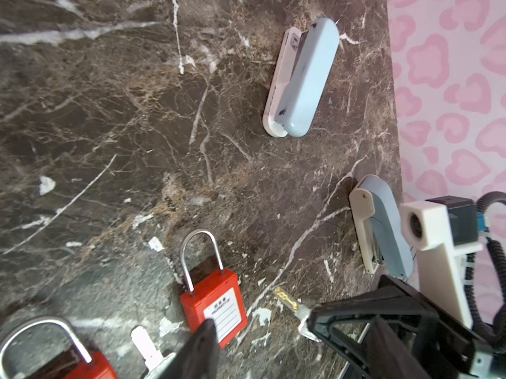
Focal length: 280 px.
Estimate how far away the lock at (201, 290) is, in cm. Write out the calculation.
Actual span ≈ 4.1 cm
Edge pixels: (181, 295), (237, 282)
Span in pixels = √((237 − 181)² + (295 − 282)²) = 57 px
Depth = focal length × actual span ÷ span in pixels = 280 × 4.1 ÷ 57 = 20.1 cm
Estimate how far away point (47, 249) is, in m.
0.144
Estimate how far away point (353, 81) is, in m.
0.391
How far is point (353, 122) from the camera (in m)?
0.395
